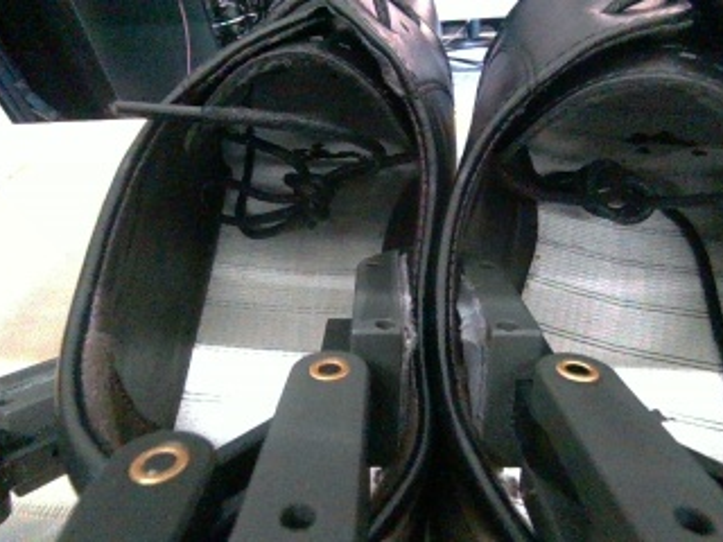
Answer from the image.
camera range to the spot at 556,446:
6 cm
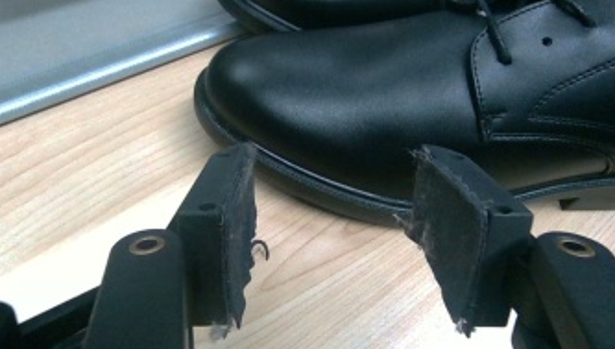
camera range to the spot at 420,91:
18 cm
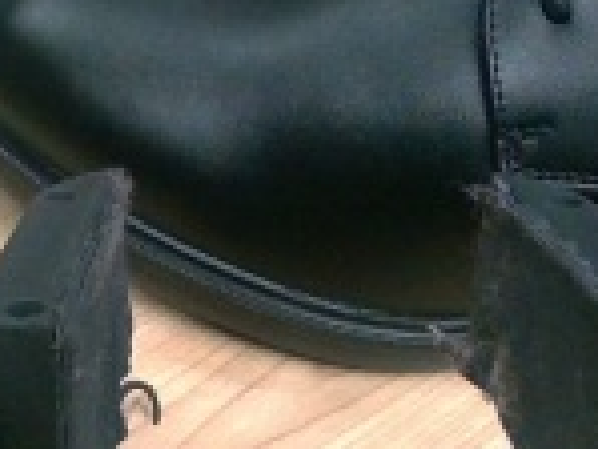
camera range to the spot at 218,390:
20 cm
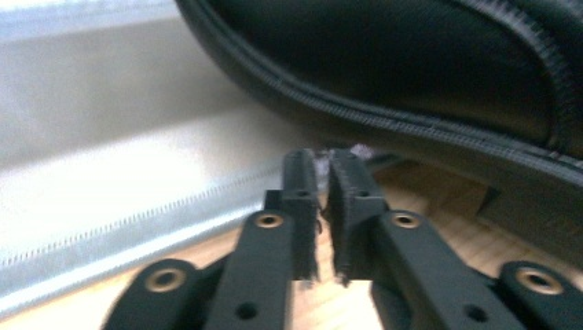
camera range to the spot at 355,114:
13 cm
